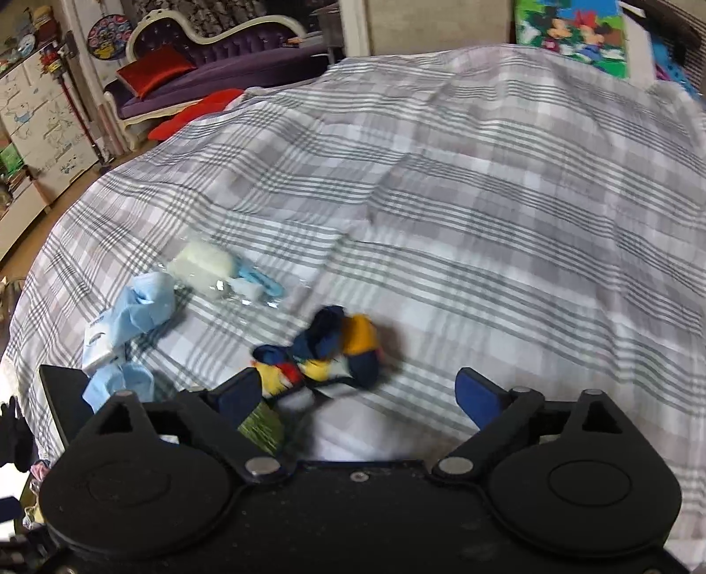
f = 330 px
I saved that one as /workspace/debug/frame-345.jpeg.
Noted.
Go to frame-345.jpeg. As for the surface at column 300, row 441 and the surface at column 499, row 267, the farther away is the surface at column 499, row 267.
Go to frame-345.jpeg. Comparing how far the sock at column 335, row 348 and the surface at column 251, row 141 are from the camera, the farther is the surface at column 251, row 141.
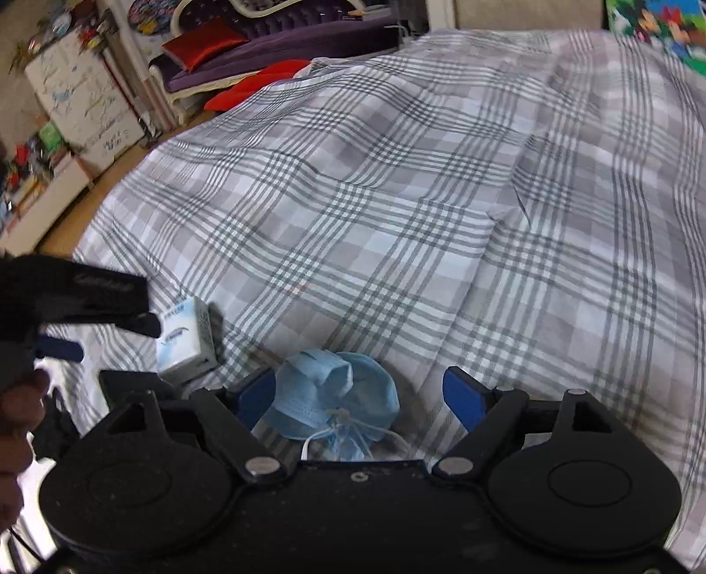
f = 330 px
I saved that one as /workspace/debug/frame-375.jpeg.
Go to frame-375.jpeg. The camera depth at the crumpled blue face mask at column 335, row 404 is 6.2 in.
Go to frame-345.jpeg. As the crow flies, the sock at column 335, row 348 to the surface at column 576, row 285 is 8.6 in.
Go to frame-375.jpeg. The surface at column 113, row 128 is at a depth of 65.4 in.
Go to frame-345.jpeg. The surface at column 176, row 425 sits 2.9 in from the camera.
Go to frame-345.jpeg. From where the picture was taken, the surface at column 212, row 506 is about 1.7 in away.
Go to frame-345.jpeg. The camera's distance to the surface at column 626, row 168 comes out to 11.9 in.
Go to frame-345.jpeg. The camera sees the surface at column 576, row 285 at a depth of 9.9 in.
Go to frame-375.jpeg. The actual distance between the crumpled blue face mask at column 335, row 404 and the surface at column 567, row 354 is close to 6.0 in.
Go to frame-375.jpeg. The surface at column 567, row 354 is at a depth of 7.3 in.
